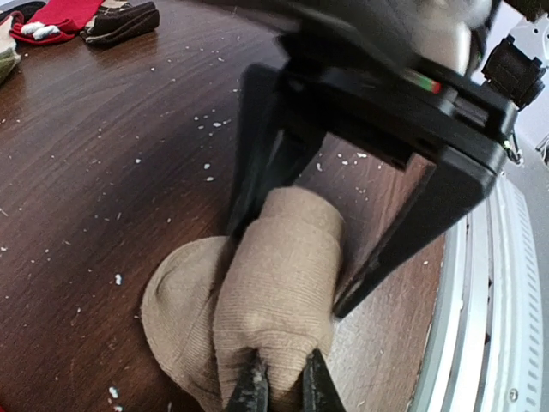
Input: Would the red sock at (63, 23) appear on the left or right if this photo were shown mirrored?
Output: right
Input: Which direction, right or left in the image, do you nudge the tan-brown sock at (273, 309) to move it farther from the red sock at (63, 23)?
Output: right
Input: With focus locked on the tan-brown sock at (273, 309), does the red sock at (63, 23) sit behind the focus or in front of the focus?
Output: behind the focus
